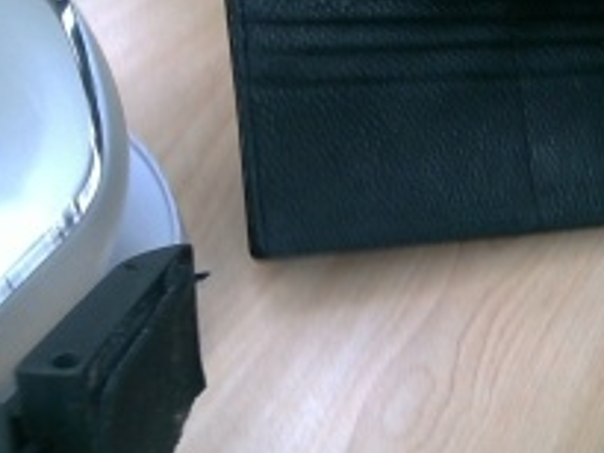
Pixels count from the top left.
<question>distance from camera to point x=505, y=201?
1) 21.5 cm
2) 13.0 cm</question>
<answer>1</answer>
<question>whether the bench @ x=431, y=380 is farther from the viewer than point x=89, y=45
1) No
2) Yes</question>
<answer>2</answer>
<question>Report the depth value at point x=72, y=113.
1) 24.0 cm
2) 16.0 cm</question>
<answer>2</answer>
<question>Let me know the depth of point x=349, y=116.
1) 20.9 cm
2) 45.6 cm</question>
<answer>1</answer>
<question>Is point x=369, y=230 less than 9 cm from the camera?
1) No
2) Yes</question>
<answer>1</answer>
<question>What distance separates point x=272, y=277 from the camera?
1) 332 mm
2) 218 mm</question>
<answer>2</answer>
